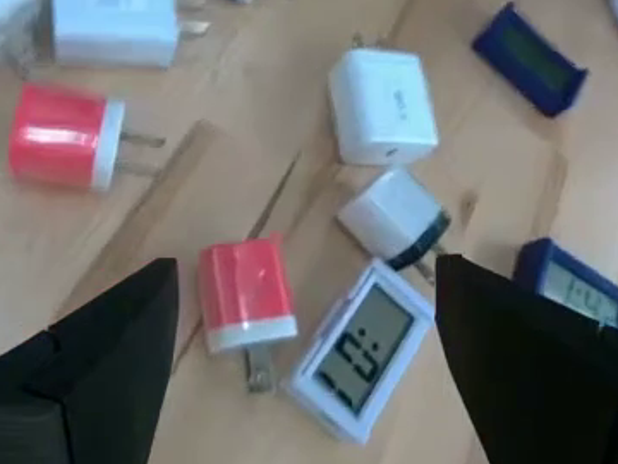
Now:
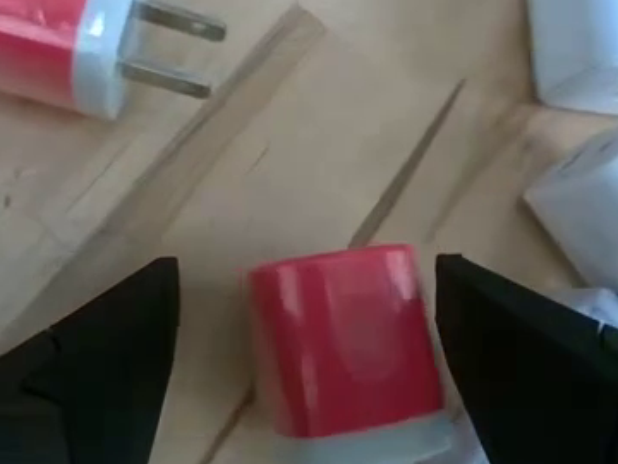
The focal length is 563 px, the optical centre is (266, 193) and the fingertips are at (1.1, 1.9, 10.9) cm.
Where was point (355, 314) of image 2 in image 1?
[248, 268]
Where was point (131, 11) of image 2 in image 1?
[119, 138]
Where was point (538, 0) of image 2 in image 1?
[336, 106]
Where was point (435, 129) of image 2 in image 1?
[284, 181]
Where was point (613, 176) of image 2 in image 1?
[369, 197]
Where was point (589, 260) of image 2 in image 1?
[369, 243]
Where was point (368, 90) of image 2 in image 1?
[245, 163]
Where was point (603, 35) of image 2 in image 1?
[363, 126]
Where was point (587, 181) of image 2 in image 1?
[359, 201]
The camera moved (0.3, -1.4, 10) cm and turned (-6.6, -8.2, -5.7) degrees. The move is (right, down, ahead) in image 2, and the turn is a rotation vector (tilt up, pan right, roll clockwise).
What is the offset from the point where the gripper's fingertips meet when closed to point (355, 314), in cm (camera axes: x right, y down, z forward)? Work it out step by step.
Same point in image 1: (248, 268)
Lens distortion: small
With the camera's turn undone = (248, 268) rotated by (6.6, 8.2, 5.7) degrees = (324, 205)
Parallax in y = 205 - 314 = -109 px
Pixels from centre = 205 - 193 = 12 px
Depth = (focal length × move down - pixels from centre × move ahead) / parallax = (563 × (-1.4) - 12 × 10) / (-109) = (-788.2 - 120) / (-109) = -908.2 / (-109) = 8.3 cm
Right of the camera = (x - centre x) × depth / focal length = (355 - 266) × 8.3 / 563 = 1.3 cm
Down from the camera = (y - centre y) × depth / focal length = (314 - 193) × 8.3 / 563 = 1.8 cm
From the fingertips = (right, down, depth) - fingertips = (1.3, 1.8, 8.3) - (1.1, 1.9, 10.9) = (0.2, -0.1, -2.6) cm
Between the fingers? yes
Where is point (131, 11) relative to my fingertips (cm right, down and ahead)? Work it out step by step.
Same point in image 1: (119, 138)
Lens distortion: small
With the camera's turn undone = (119, 138) rotated by (6.6, 8.2, 5.7) degrees = (210, 63)
Parallax in x = 210 - 131 = 79 px
Pixels from centre = 210 - 266 = -56 px
Depth = (focal length × move right - pixels from centre × move ahead) / parallax = (563 × 0.3 - (-56) × 10) / 79 = (168.9 - (-560)) / 79 = 728.9 / 79 = 9.2 cm
Right of the camera = (x - centre x) × depth / focal length = (131 - 266) × 9.2 / 563 = -2.2 cm
Down from the camera = (y - centre y) × depth / focal length = (11 - 193) × 9.2 / 563 = -3.0 cm
From the fingertips = (right, down, depth) - fingertips = (-2.2, -3.0, 9.2) - (1.1, 1.9, 10.9) = (-3.3, -4.9, -1.7) cm
Between the fingers? no
